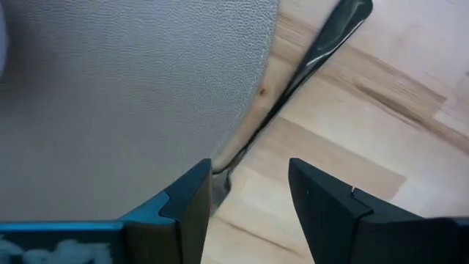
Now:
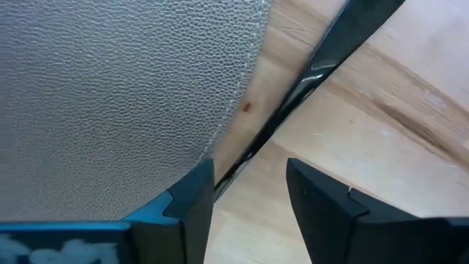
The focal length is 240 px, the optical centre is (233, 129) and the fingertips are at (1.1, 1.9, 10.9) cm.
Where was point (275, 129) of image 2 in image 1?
[282, 107]
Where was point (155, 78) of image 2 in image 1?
[198, 73]
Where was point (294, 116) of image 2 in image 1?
[295, 97]
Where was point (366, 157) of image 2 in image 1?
[353, 126]
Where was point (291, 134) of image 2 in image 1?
[294, 111]
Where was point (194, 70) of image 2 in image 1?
[225, 68]
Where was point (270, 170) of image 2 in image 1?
[281, 138]
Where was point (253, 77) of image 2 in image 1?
[265, 71]
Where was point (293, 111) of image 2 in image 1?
[295, 93]
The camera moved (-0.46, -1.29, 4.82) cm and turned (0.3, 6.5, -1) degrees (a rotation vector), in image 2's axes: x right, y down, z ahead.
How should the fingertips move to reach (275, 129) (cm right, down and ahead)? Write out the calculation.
In image 1: (282, 107)
Lens distortion: small
Without the rotation = (282, 107) rotated by (-0.3, -6.5, 1) degrees = (255, 109)
Disparity in x = 255 - 275 = -20 px
Pixels from centre = 255 - 233 = 22 px
Depth = (focal length × move right - pixels from centre × move ahead) / disparity = (240 × (-0.46) - 22 × 4.82) / (-20) = (-110.4 - 106.04) / (-20) = -216.44 / (-20) = 10.8 cm
Right of the camera = (x - centre x) × depth / focal length = (275 - 233) × 10.8 / 240 = 1.9 cm
Down from the camera = (y - centre y) × depth / focal length = (129 - 129) × 10.8 / 240 = 0.0 cm
From the fingertips = (right, down, depth) - fingertips = (1.9, 0.0, 10.8) - (1.1, 1.9, 10.9) = (0.8, -1.9, -0.1) cm
Between the fingers? maybe
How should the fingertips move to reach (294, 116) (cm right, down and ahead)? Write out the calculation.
In image 1: (295, 97)
Lens distortion: small
Without the rotation = (295, 97) rotated by (-0.3, -6.5, 1) degrees = (267, 100)
Disparity in x = 267 - 294 = -27 px
Pixels from centre = 267 - 233 = 34 px
Depth = (focal length × move right - pixels from centre × move ahead) / disparity = (240 × (-0.46) - 34 × 4.82) / (-27) = (-110.4 - 163.88) / (-27) = -274.28 / (-27) = 10.2 cm
Right of the camera = (x - centre x) × depth / focal length = (294 - 233) × 10.2 / 240 = 2.6 cm
Down from the camera = (y - centre y) × depth / focal length = (116 - 129) × 10.2 / 240 = -0.6 cm
From the fingertips = (right, down, depth) - fingertips = (2.6, -0.6, 10.2) - (1.1, 1.9, 10.9) = (1.5, -2.5, -0.7) cm
Between the fingers? no
